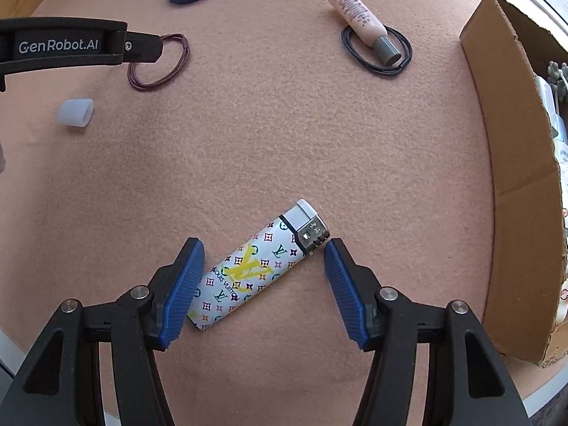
Prompt: Would you mind estimating how wide the patterned lighter is? I need it in inches.
Response: Roughly 0.9 inches.

Prompt: How far is it from the patterned lighter at (257, 265) over to the pink tube at (361, 18)? I need it in inches.
Response: Roughly 6.5 inches.

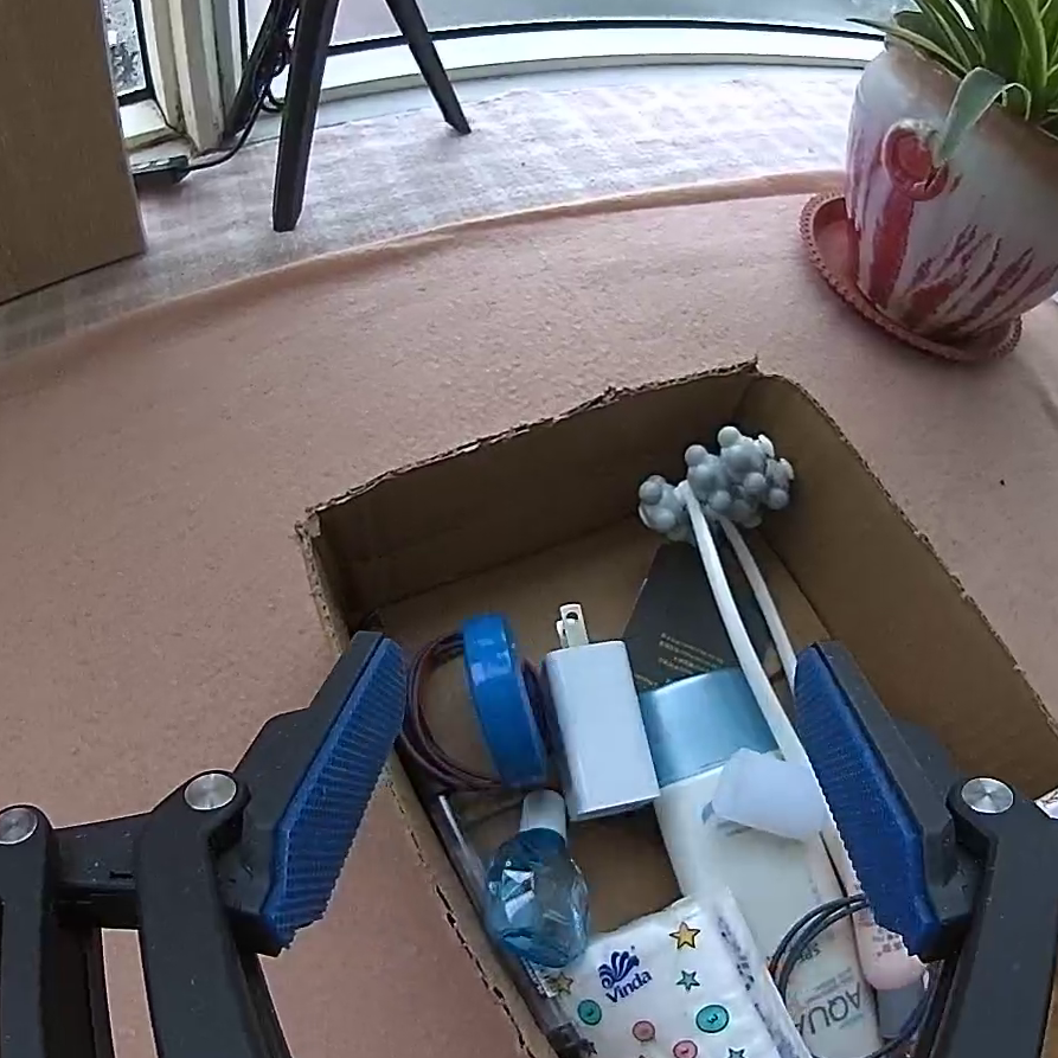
Prompt: How far is it from the grey-knobbed massager at (728, 474) over to the open cardboard box at (918, 555)? I need it in inches.
Response: Roughly 2.6 inches.

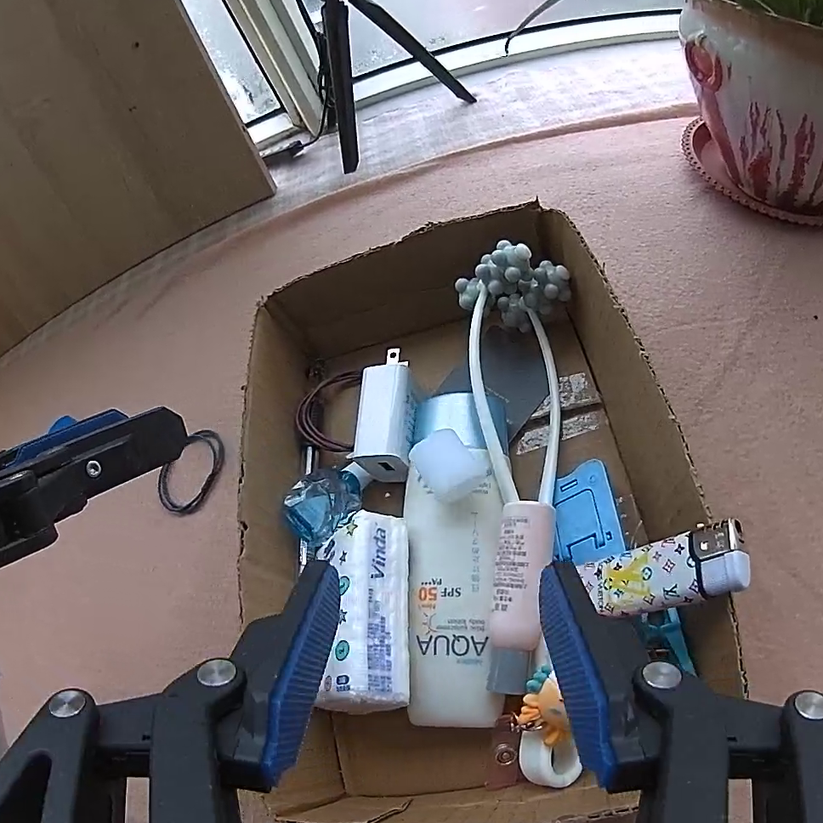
Prompt: How far is it from the pale translucent cap at (448, 465) over to the pink tube at (516, 571)? I need it in inches.
Response: Roughly 2.0 inches.

